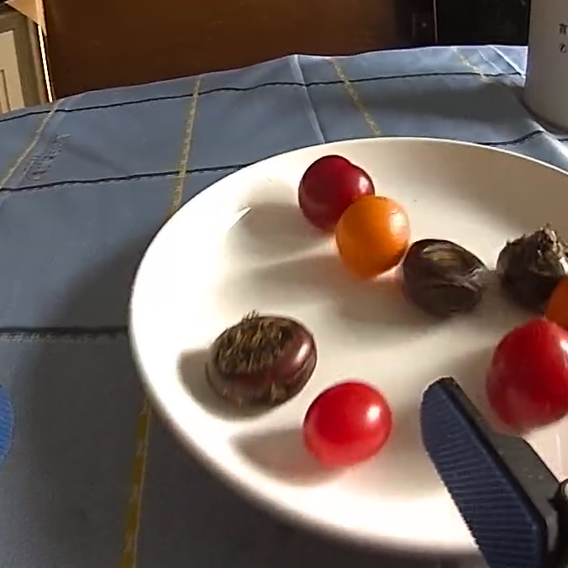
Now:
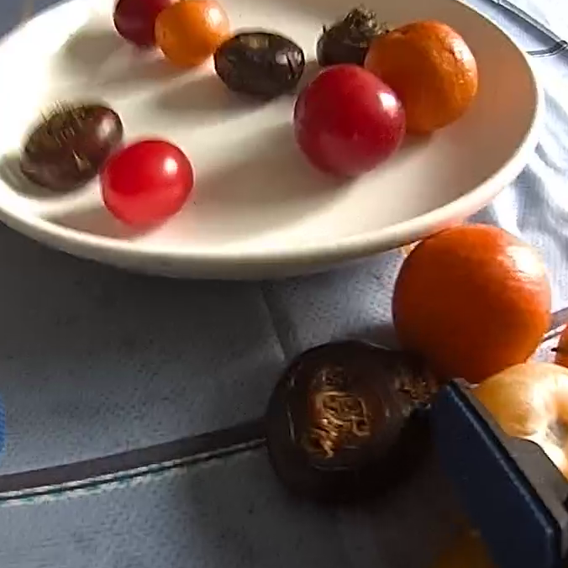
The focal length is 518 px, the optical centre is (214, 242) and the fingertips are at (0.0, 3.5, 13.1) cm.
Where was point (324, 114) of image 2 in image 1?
[518, 371]
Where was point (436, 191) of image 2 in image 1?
out of view
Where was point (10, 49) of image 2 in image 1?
[187, 217]
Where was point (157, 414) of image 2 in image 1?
out of view
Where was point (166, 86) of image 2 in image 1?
[348, 291]
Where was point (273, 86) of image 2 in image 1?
[453, 307]
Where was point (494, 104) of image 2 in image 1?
out of view
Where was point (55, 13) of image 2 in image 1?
[234, 178]
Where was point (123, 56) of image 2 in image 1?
[302, 241]
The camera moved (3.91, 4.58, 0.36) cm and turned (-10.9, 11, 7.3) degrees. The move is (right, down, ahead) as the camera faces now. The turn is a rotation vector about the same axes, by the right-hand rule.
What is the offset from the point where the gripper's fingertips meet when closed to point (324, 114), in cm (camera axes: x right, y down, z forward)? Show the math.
In image 1: (518, 371)
Lens distortion: too large to triangulate
Depth by eye ≈ 16.4 cm
Right of the camera ≈ 3.6 cm
Down from the camera ≈ -4.2 cm
From the fingertips = (right, down, depth) − fingertips = (3.6, -4.2, 16.4) − (0.0, 3.5, 13.1) = (3.6, -7.7, 3.3) cm
Would closing now pinch that exact spot? no
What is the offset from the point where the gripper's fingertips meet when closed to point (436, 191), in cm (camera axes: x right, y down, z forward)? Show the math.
In image 1: out of view, so can't triangulate
Depth by eye ≈ 17.0 cm
Right of the camera ≈ 7.8 cm
Down from the camera ≈ -1.8 cm
From the fingertips = (right, down, depth) − fingertips = (7.8, -1.8, 17.0) − (0.0, 3.5, 13.1) = (7.8, -5.3, 3.9) cm
Would closing now pinch that exact spot? no
